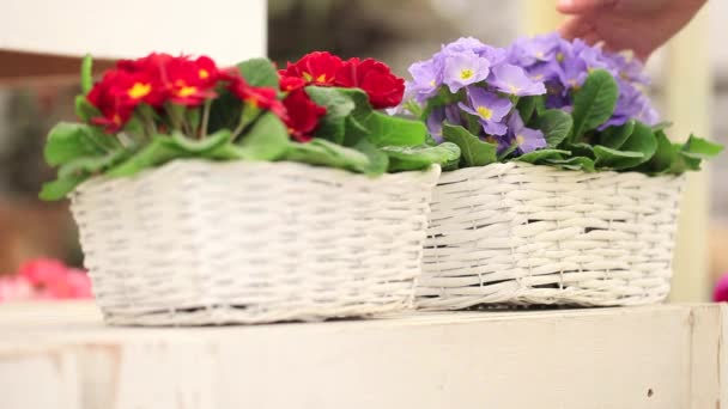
Can I get the width of the wicker basket with purple flowers at (548, 176) in millimeters? Return JSON. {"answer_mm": 242}
How much distance separates the camera from the wicker basket with red flowers at (246, 189) in millimeters? Return JSON. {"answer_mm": 1001}
Now determine: the wicker basket with purple flowers at (548, 176) or the basket rim at (267, 165), which is farther from the camera? Return JSON. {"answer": "wicker basket with purple flowers"}
